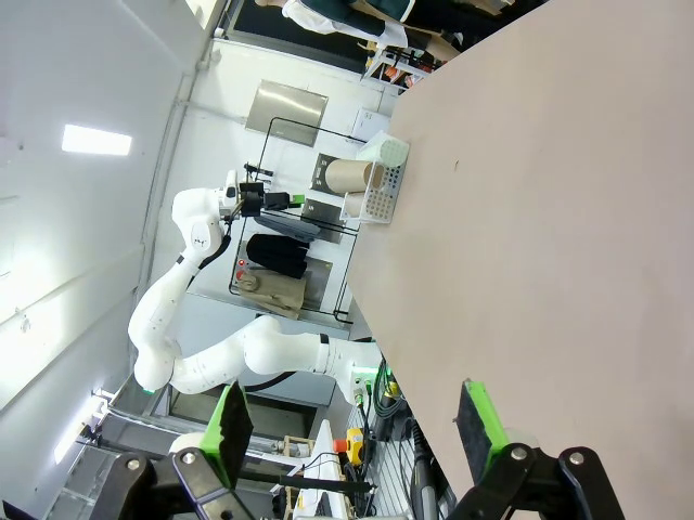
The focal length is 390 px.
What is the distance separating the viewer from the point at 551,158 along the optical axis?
35.8cm

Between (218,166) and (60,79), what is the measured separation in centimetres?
232.5

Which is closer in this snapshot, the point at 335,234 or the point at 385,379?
the point at 385,379

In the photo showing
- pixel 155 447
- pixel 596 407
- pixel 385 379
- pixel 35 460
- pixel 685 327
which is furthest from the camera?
pixel 155 447

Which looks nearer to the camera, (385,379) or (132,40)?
(385,379)

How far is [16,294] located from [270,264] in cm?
265.3

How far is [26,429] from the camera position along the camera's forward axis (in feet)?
6.186

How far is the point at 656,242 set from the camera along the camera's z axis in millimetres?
217

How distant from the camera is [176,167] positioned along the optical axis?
3.785 m

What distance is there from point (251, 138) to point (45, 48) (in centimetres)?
262.1

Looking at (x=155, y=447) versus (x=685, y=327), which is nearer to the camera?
(x=685, y=327)

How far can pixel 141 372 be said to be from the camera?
0.932 metres

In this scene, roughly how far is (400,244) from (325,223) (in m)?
3.478

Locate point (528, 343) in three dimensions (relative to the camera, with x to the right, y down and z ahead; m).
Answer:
(0.169, 0.064, 0.340)

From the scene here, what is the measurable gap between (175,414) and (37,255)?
3.467 metres

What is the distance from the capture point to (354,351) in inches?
42.39

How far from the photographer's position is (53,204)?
6.265ft

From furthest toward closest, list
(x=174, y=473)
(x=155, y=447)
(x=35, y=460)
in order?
(x=155, y=447) → (x=35, y=460) → (x=174, y=473)

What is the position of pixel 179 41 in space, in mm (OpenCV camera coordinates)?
(-1533, -2117, 2886)

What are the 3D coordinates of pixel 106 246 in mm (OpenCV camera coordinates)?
(-2023, -243, 2855)

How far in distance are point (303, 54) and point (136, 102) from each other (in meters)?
1.944

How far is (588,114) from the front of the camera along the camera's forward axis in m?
0.305

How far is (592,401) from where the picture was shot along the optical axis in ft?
0.800
